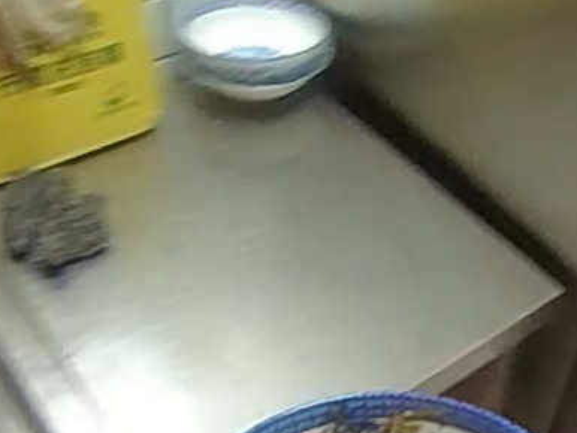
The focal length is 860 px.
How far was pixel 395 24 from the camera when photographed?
1.262 meters

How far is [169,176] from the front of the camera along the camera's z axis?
3.659 feet

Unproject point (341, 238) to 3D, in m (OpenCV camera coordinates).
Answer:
(0.066, 0.027, 1.046)

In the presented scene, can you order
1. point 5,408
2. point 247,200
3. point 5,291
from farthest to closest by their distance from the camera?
point 247,200
point 5,291
point 5,408

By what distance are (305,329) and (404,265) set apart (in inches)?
5.78

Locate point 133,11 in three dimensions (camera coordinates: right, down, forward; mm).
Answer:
(-179, -239, 1023)

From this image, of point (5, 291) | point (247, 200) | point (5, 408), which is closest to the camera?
point (5, 408)

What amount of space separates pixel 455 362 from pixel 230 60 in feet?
1.635

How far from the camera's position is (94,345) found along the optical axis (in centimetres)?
90.9

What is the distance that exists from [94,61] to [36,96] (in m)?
0.078

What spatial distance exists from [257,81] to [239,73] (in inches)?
1.00

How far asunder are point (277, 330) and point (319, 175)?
265 mm

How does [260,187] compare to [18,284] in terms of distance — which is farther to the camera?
[260,187]

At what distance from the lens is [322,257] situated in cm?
102.5

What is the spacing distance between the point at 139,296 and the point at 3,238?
0.171 meters

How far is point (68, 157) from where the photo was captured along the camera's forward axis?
1.087 meters

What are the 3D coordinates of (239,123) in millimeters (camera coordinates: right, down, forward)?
(-66, -129, 1194)

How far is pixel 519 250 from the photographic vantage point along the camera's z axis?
3.293 ft

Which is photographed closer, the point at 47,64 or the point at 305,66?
the point at 47,64

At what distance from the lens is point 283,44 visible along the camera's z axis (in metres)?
1.232

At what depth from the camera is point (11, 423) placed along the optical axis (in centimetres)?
83.6

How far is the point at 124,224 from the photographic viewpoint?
3.440 ft
